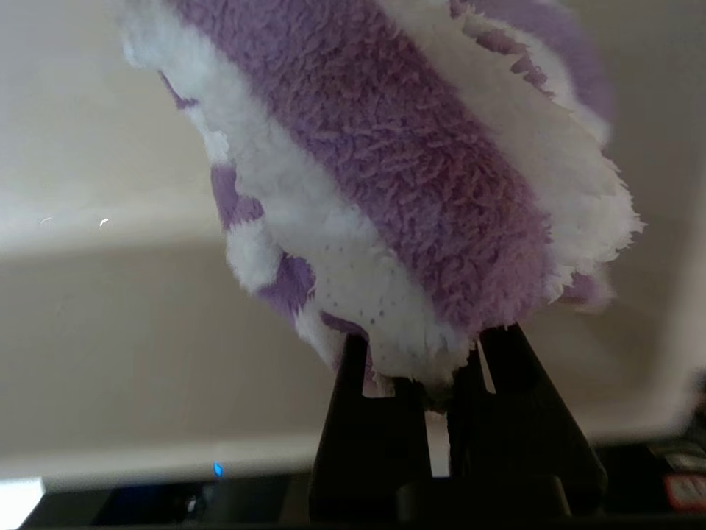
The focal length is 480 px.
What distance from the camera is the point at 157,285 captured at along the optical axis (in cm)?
25.9

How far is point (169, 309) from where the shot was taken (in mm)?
247

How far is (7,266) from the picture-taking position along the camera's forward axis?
289 millimetres

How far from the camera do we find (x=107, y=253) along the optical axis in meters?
0.28

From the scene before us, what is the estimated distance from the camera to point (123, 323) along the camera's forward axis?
246 millimetres

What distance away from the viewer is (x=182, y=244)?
27.2 cm

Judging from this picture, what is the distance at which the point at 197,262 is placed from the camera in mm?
263

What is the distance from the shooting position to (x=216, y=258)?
26.2cm

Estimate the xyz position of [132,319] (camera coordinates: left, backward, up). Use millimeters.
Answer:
(111, -247, -27)

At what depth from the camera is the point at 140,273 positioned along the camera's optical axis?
266 millimetres
